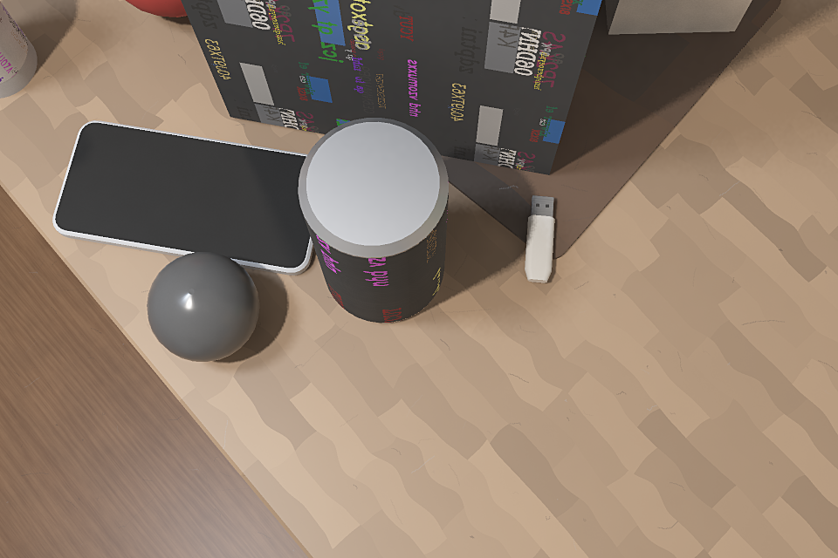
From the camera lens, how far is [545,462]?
20.50 inches

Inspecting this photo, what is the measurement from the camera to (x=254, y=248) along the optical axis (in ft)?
1.795

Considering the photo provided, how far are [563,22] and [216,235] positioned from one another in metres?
0.233

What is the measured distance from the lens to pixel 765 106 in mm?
578

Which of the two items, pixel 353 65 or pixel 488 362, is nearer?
pixel 353 65

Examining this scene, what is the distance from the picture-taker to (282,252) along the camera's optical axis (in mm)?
546

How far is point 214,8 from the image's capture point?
46.0 centimetres

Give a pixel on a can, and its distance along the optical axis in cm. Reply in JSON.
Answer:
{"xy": [377, 216], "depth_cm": 43.1}

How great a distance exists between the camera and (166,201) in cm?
55.5

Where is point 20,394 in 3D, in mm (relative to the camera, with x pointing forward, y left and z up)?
(1446, 574, -167)

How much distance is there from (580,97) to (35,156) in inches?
12.35

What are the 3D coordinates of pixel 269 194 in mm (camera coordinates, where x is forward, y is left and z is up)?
(556, 83, 47)

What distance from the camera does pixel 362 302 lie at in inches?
19.77

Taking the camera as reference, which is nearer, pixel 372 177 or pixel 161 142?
pixel 372 177

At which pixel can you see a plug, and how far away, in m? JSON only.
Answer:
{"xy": [539, 240], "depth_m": 0.546}

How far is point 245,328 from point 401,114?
0.138m

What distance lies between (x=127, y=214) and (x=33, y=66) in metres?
0.114

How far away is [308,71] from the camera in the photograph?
501 millimetres

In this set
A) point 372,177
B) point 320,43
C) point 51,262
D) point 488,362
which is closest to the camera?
point 372,177
